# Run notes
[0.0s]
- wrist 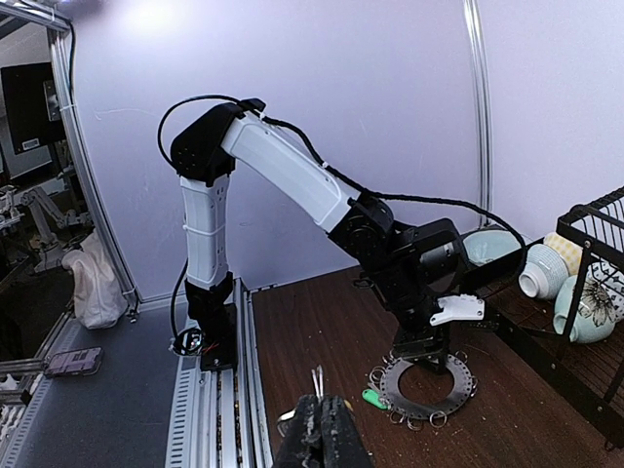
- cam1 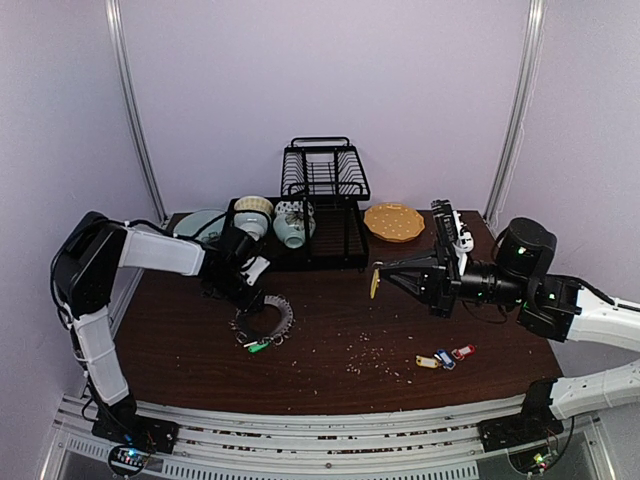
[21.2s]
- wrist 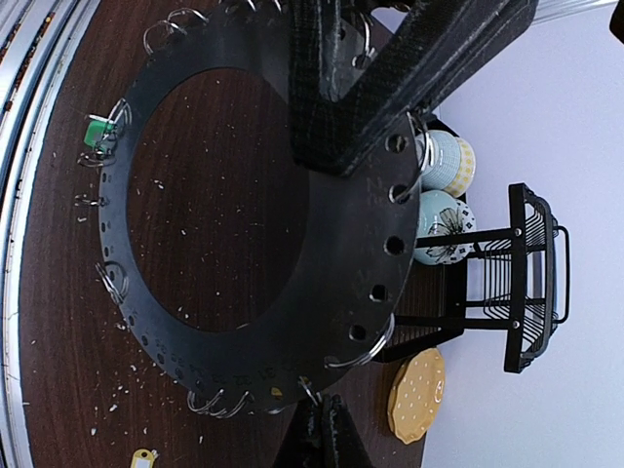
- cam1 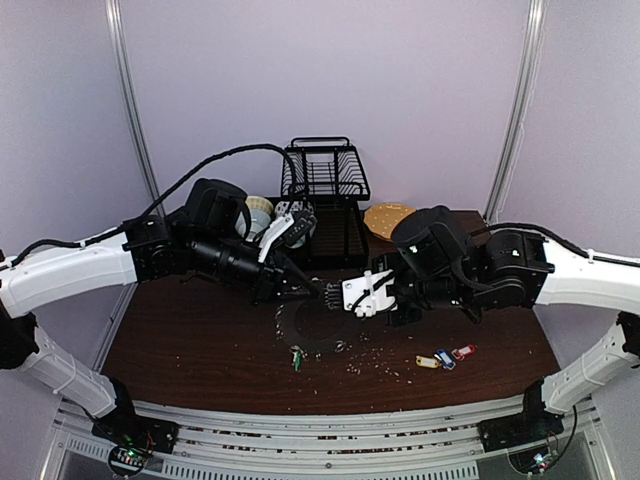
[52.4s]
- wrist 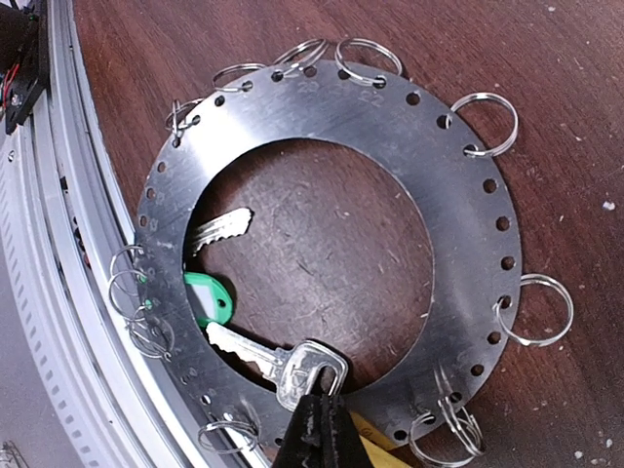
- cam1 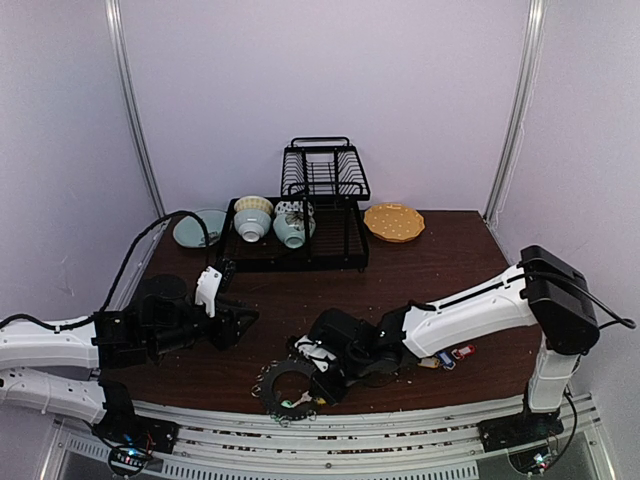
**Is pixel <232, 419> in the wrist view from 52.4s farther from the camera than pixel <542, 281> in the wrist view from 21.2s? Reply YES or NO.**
NO.

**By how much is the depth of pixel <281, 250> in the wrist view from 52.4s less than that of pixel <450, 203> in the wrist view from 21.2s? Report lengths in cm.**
35.7 centimetres.

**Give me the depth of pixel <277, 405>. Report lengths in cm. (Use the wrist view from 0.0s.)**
45.4 centimetres.

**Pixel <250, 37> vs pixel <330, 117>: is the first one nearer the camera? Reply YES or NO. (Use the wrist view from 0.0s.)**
YES.

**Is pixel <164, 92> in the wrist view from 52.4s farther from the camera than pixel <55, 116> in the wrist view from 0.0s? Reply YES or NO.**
NO.

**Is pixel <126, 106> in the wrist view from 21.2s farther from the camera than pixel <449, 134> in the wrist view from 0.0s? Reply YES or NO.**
NO.

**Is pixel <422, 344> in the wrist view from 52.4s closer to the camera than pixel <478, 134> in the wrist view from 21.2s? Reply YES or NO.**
YES.

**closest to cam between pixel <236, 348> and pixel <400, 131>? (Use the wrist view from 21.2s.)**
Pixel <400, 131>.

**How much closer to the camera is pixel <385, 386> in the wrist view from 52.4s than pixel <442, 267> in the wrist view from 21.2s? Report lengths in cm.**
54.8 centimetres.

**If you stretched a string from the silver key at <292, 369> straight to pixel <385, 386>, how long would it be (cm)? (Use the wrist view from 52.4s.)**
3.1 centimetres.

